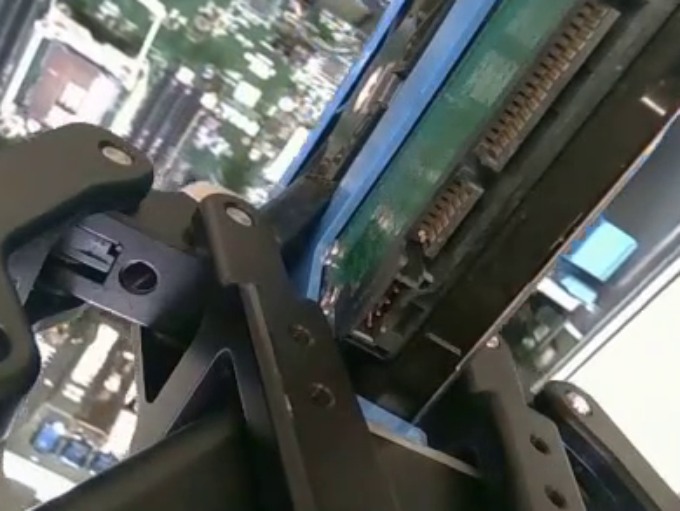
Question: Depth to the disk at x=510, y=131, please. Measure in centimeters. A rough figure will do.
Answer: approx. 10 cm

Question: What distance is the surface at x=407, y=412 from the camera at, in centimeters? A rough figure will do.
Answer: approx. 12 cm

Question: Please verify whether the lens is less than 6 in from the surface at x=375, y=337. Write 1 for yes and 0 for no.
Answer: 1

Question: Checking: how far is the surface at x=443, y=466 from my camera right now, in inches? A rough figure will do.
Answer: approx. 4 in

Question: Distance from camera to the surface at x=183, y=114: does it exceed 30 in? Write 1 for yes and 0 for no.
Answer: 0

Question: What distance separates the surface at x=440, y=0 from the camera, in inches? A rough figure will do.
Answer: approx. 6 in

